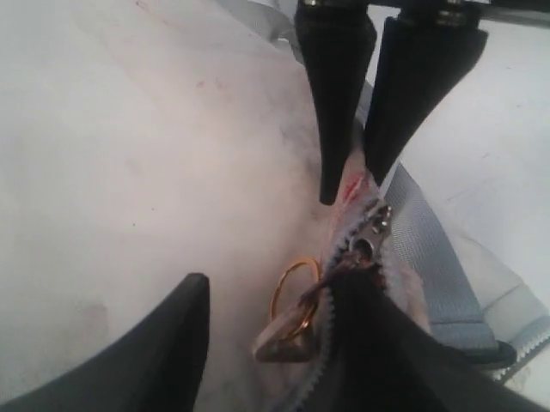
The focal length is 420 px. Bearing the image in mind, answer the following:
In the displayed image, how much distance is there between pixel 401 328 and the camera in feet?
0.288

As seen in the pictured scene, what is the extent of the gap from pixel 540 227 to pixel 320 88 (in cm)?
24.8

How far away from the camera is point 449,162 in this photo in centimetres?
33.9

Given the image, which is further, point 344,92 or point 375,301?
point 344,92

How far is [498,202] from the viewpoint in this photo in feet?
1.060

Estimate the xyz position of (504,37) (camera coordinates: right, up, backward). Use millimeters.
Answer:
(228, 148, -422)

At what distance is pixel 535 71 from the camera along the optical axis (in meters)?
0.400

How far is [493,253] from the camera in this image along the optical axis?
29.9 centimetres

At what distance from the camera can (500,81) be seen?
1.280 feet

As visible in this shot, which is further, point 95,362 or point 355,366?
point 355,366

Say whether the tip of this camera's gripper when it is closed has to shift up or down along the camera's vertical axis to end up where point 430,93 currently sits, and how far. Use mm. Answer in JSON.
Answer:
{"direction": "up", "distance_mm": 64}

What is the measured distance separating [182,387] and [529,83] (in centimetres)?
41.3

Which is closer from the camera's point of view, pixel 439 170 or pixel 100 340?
pixel 100 340

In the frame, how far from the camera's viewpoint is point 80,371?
0.071m

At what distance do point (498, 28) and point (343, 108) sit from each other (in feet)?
1.166

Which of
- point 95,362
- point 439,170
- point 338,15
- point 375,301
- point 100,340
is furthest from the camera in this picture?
point 439,170

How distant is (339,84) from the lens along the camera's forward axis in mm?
155

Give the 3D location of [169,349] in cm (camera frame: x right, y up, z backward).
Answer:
(-2.1, -3.4, -8.8)

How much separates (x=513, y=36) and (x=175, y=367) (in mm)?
459

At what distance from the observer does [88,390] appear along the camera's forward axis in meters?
0.063

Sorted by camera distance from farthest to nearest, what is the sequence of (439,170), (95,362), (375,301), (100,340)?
1. (439,170)
2. (100,340)
3. (375,301)
4. (95,362)

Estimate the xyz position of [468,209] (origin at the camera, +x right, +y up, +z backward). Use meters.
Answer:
(0.145, -0.017, -0.318)

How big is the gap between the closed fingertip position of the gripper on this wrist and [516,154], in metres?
0.307

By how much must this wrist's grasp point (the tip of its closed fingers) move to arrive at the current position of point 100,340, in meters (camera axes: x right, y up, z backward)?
(-0.087, -0.043, -0.090)

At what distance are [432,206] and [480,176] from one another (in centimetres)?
5.2

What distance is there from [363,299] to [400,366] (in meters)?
0.025

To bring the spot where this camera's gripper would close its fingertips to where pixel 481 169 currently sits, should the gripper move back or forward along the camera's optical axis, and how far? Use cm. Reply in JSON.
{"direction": "forward", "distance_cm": 21.8}
